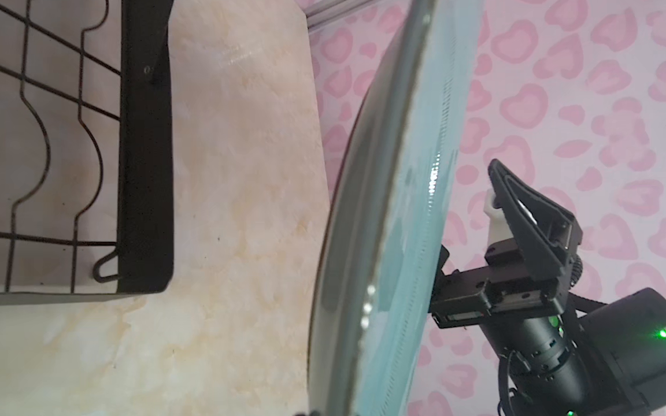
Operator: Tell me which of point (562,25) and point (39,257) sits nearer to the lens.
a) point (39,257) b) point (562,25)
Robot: a) point (39,257)
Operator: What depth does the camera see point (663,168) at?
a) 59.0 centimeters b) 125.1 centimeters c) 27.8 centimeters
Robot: a) 59.0 centimeters
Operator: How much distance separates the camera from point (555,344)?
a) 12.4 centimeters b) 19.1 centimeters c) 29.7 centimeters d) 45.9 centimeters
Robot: c) 29.7 centimeters
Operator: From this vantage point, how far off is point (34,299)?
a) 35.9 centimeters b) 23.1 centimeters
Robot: b) 23.1 centimeters
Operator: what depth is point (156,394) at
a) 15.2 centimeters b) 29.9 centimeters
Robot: b) 29.9 centimeters
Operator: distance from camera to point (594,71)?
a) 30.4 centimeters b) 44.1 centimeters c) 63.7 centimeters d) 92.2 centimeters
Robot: c) 63.7 centimeters
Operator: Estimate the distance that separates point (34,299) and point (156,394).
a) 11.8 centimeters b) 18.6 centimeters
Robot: a) 11.8 centimeters
